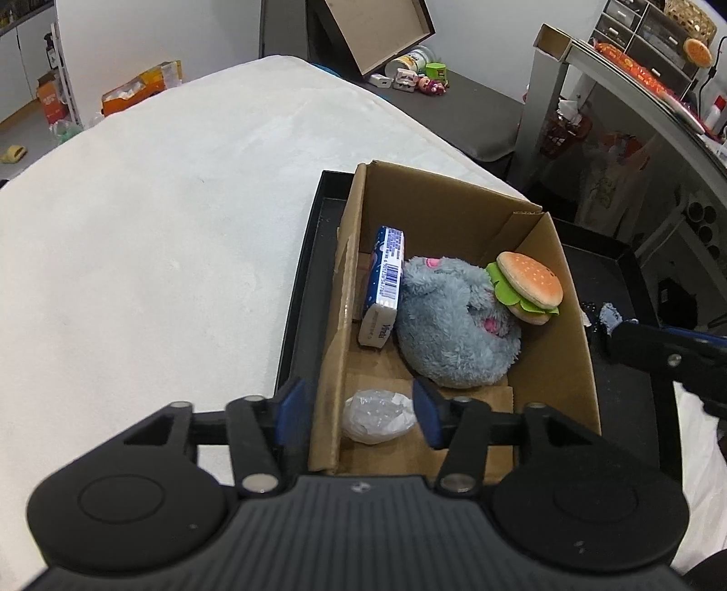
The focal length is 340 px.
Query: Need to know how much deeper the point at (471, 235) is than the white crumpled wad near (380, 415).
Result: approximately 0.09m
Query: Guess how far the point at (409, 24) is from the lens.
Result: approximately 0.62m
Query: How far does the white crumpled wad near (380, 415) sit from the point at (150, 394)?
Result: approximately 0.17m
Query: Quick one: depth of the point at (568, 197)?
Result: approximately 0.75m
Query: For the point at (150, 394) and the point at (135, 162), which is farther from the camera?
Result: the point at (135, 162)
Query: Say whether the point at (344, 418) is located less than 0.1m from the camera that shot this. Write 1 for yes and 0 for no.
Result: 0
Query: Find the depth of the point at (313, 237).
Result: approximately 0.30m
